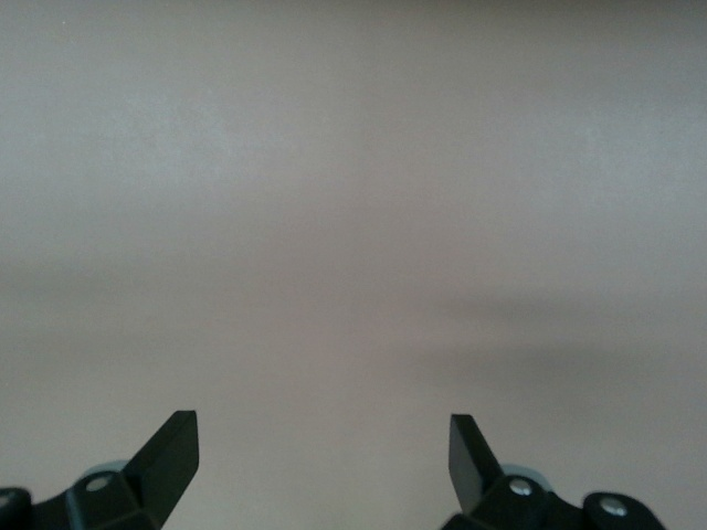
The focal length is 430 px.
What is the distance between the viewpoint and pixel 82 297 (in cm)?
57.8

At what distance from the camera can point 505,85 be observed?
1.743 ft

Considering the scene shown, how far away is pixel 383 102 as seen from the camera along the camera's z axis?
53.6 centimetres

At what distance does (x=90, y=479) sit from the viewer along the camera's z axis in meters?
0.11

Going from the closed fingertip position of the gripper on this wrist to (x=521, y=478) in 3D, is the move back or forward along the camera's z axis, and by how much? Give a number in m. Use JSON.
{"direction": "back", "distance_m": 0.056}

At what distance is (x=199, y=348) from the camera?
0.59 metres

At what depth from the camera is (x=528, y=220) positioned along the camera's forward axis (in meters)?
0.56

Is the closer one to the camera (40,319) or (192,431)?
(192,431)

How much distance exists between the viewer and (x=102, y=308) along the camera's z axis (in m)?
0.58

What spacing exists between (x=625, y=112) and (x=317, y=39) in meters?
0.40

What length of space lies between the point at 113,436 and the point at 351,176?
50.2 cm

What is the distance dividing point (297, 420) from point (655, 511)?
533mm

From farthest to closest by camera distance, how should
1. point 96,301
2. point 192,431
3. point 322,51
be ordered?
1. point 96,301
2. point 322,51
3. point 192,431

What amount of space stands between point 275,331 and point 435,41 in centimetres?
42.6

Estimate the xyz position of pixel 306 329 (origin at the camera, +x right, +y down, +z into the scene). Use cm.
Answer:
(-6.8, 8.5, 58.1)

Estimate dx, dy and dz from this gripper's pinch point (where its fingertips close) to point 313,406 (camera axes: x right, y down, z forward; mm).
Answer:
(-50, 137, 435)

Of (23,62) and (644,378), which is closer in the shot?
(23,62)

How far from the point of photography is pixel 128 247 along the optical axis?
567 mm

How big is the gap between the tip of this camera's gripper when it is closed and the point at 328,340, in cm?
42.3

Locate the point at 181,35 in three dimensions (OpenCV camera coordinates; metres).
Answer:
(-0.217, -0.287, 0.526)

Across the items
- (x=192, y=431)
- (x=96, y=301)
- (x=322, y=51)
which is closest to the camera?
(x=192, y=431)

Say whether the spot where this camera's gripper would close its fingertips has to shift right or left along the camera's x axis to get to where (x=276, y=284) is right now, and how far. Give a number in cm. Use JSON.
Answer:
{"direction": "left", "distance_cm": 9.6}

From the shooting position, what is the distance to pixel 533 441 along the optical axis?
0.60 m

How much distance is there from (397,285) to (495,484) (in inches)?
18.24

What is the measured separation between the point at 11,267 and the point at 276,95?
428 mm

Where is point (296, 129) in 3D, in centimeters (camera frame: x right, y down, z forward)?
(-7.6, -17.4, 54.3)
